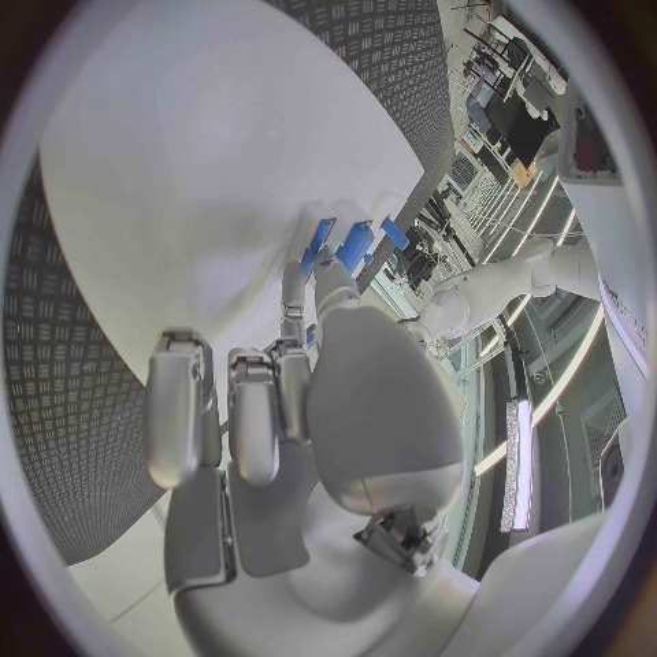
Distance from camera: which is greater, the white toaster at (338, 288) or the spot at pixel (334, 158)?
I can't spot any white toaster.

